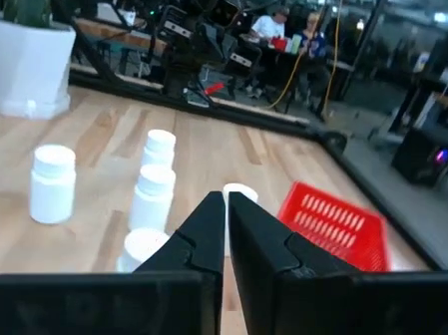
Operator: To approach the bottle at (54, 175) from its side facing toward the gripper, should you come in from the right or left, in the camera's view?
1: right
2: left
Robot: 1
Operator: Placing a thin print of this photo face down on a lightbox and looking down through the paper, which side would the red basket at (341, 228) appear on: right or left?
1: left
2: right
Robot: 1
Operator: If the camera rolled a full turn around its lens axis, which side of the image would the red basket at (341, 228) be on, right or left?
1: left
2: right
Robot: 2
Operator: Suppose a robot must pull the bottle at (54, 175), not push it, so it ends up further off-centre in the image. Which side of the bottle at (54, 175) should the gripper hold, left or right?
1: right
2: left
Robot: 2
